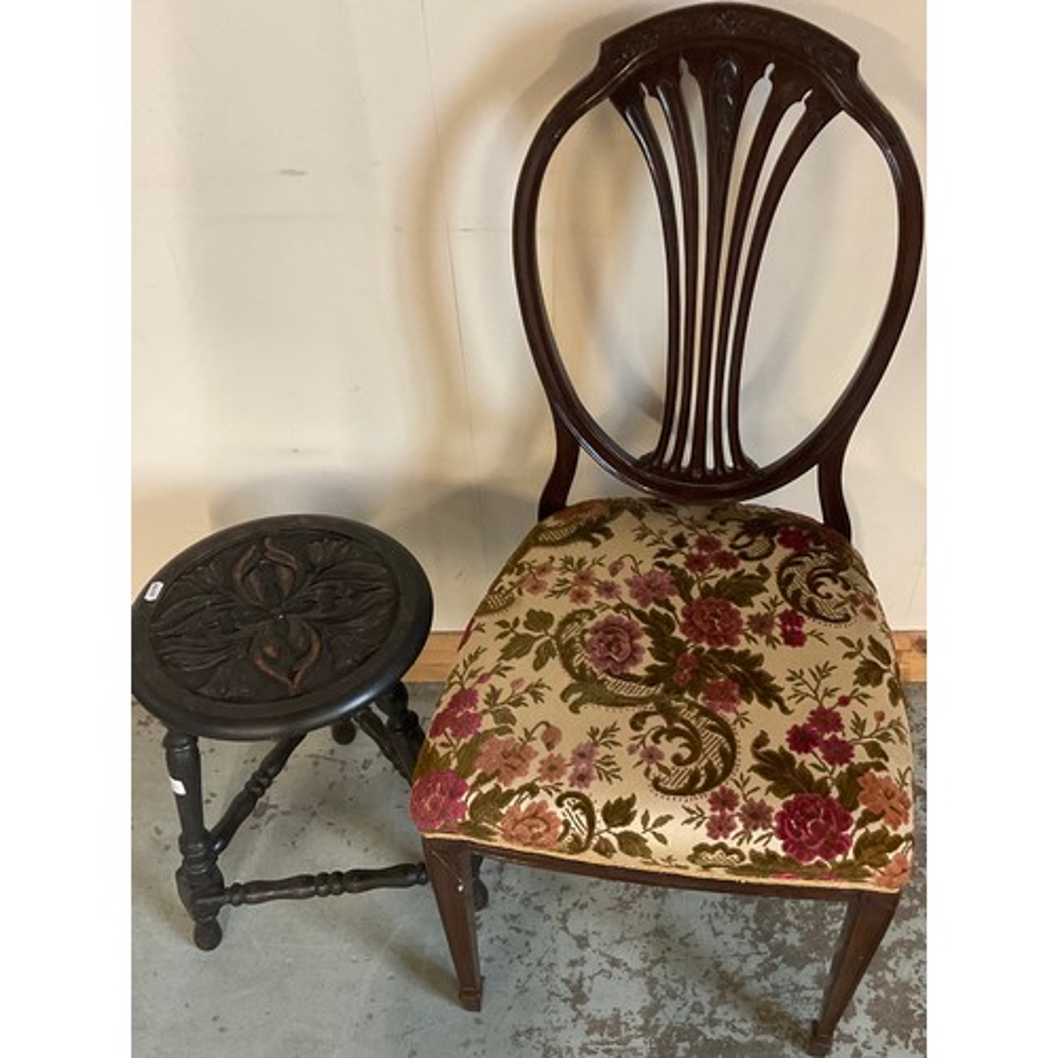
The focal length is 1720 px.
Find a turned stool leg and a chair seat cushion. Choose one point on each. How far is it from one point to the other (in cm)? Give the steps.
Turned stool leg: at (193, 838), depth ≈ 201.4 cm
Chair seat cushion: at (678, 703), depth ≈ 176.0 cm
Gap across the image ≈ 57.5 cm
Depth gap = 201.4 − 176.0 = 25.4 cm
Straight-line distance = √(gap across the image² + depth gap²) = √(57.5² + 25.4²) = 62.9 cm
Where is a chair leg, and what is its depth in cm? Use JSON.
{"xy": [458, 913], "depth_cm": 189.0}
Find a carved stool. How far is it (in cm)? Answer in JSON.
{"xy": [276, 676], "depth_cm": 185.2}
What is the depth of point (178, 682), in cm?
185.4
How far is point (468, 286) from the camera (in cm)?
197.2
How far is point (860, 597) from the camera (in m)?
1.85
